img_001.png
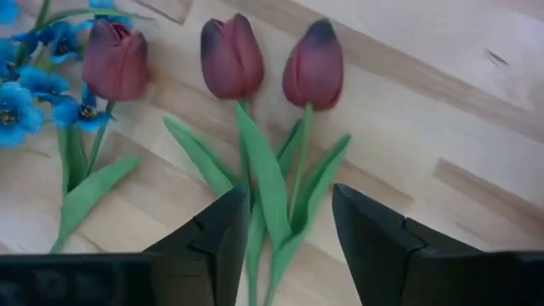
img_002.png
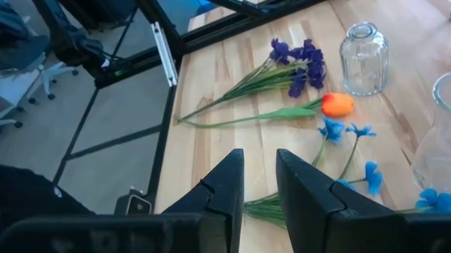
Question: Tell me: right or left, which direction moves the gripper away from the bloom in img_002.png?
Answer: left

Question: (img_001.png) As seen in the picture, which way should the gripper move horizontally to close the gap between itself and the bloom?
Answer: left

